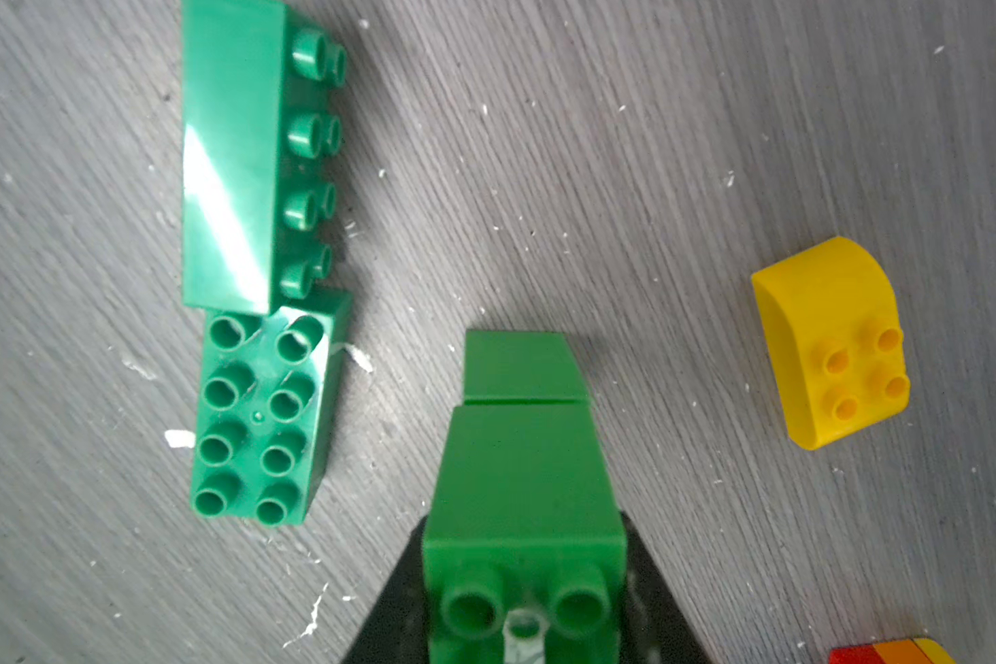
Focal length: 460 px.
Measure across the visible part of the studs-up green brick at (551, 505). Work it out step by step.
Real size ≈ 3.2 cm
Opposite edges: (432, 505), (616, 505)
Size in pixels = 616 − 432 = 184 px
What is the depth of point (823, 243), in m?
0.14
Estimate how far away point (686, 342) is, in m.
0.15
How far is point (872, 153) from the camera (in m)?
0.14
